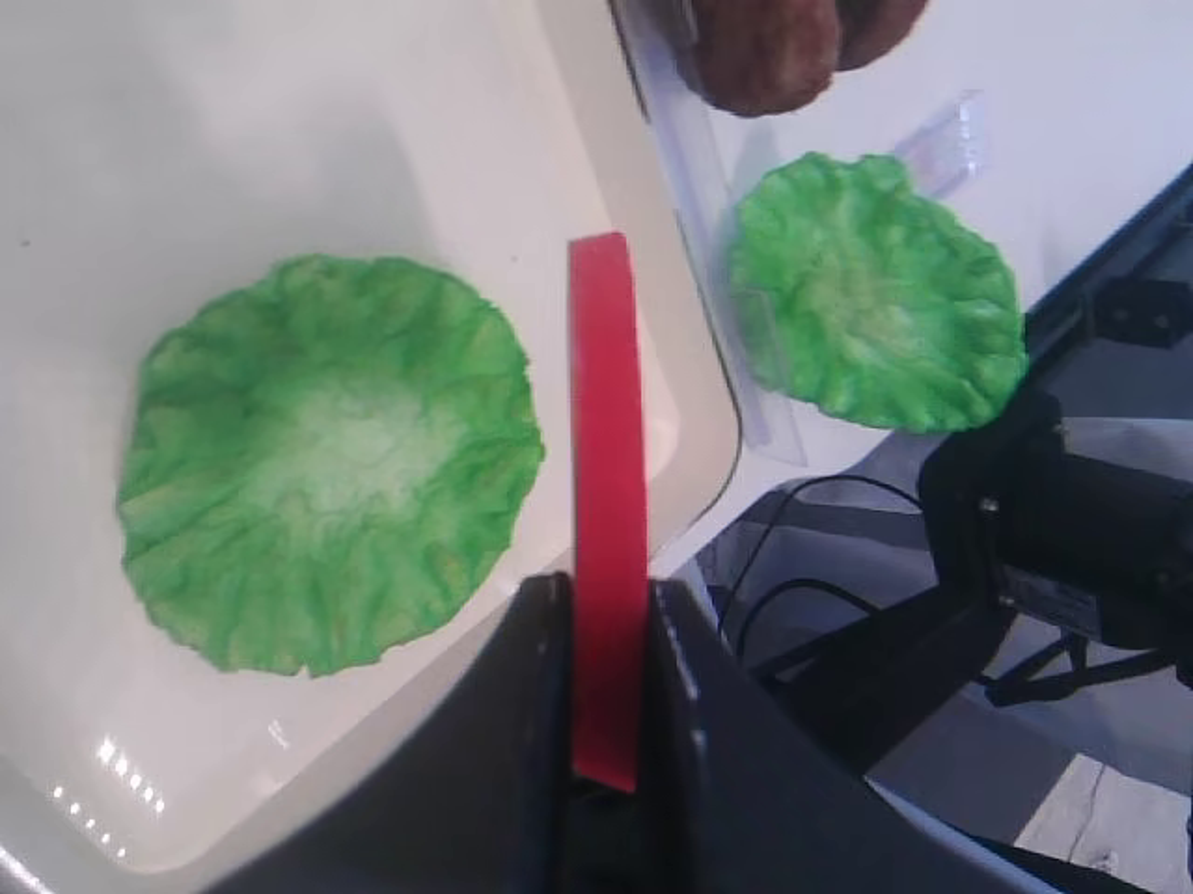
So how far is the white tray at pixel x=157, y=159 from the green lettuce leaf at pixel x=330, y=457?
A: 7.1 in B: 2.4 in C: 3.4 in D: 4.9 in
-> C: 3.4 in
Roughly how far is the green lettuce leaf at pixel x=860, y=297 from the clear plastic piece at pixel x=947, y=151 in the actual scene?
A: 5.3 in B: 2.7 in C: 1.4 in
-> A: 5.3 in
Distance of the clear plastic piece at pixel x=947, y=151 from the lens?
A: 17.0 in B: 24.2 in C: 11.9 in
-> A: 17.0 in
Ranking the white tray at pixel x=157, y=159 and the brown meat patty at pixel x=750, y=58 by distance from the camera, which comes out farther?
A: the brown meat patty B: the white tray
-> A: the brown meat patty
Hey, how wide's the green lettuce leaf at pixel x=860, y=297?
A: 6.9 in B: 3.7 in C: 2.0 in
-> B: 3.7 in
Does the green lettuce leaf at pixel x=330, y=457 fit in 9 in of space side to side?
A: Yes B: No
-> A: Yes
